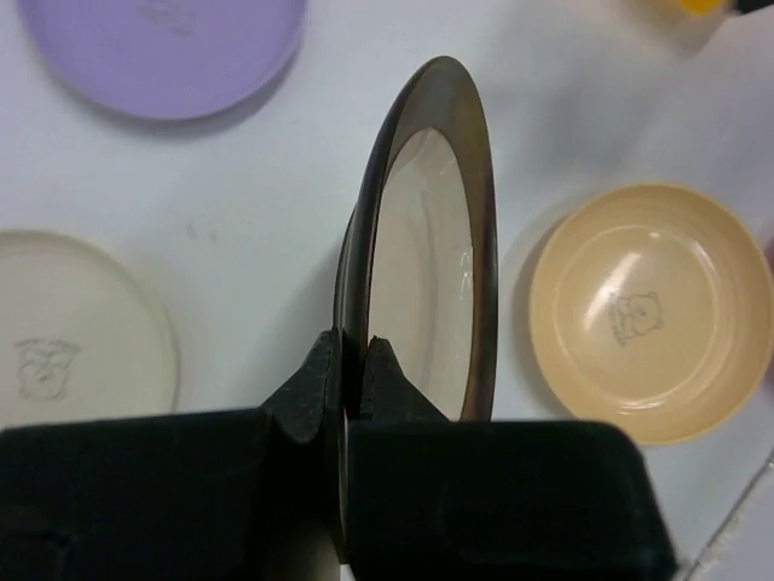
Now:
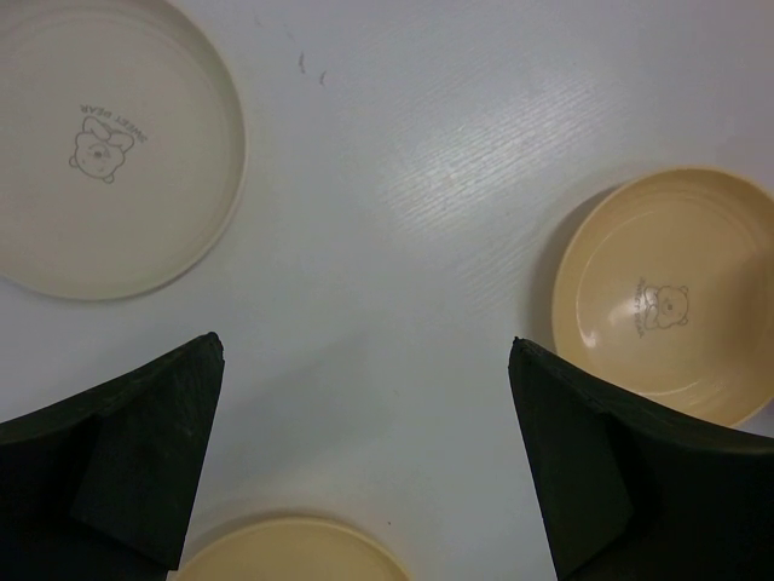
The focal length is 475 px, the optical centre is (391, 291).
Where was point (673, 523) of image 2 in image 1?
on the gripper
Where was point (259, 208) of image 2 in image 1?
[200, 368]
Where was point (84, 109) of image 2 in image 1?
[19, 345]
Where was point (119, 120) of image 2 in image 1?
[52, 342]
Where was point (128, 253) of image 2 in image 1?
hidden
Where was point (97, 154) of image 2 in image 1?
[43, 378]
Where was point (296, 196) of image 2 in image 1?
[229, 344]
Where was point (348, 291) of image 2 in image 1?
hidden
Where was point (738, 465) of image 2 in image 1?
on the gripper
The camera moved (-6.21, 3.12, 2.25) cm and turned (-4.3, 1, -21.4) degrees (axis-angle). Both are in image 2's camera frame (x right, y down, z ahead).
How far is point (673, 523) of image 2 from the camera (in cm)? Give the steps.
In image 1: it moves with the camera, so can't triangulate
Depth ≈ 6.7 cm
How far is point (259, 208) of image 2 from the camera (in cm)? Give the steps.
In image 1: (200, 368)
Lens distortion: small
With the camera's turn undone = (200, 368) rotated by (4.3, -1, 21.4) degrees = (183, 257)
Parallax in x = 183 - 259 = -76 px
Pixels from centre = 183 - 391 = -208 px
Depth = (focal length * move right - pixels from centre * move ahead) / parallax = (475 * (-6.21) - (-208) * 2.25) / (-76) = (-2949.75 - (-468)) / (-76) = -2481.75 / (-76) = 32.7 cm
